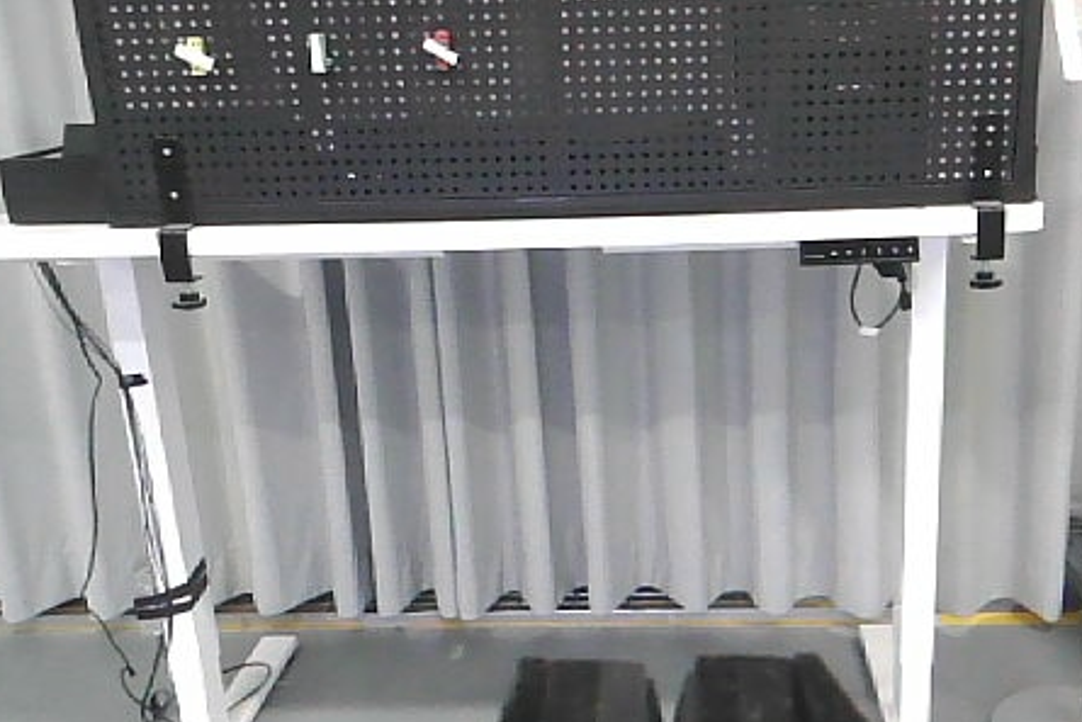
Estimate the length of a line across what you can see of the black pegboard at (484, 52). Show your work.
Physical size: about 98.0 cm
Endpoints: (86, 52), (1037, 52)
Size in the image = 1037 - 86 = 951 px
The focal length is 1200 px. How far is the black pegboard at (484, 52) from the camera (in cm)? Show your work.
Distance from the camera = focal length * physical size / size in the image = 1200 * 98.0 / 951 = 123.7 cm
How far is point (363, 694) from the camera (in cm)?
198.3
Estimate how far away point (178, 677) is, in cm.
174.1
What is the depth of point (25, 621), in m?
2.25
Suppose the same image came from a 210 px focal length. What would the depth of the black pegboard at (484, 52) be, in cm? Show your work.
Distance from the camera = focal length * physical size / size in the image = 210 * 98.0 / 951 = 21.6 cm
